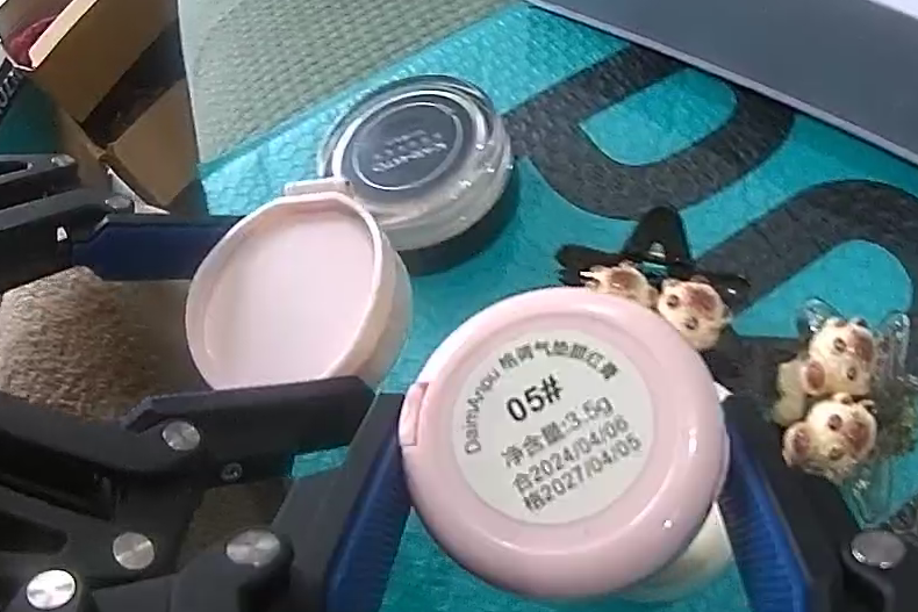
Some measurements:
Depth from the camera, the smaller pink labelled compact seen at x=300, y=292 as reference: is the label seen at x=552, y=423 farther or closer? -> Closer.
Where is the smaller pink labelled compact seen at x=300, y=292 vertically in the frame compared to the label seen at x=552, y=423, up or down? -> Up.
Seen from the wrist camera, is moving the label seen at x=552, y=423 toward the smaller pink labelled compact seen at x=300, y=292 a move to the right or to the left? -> Left.
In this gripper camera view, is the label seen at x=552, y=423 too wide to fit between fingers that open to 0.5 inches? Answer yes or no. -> Yes.
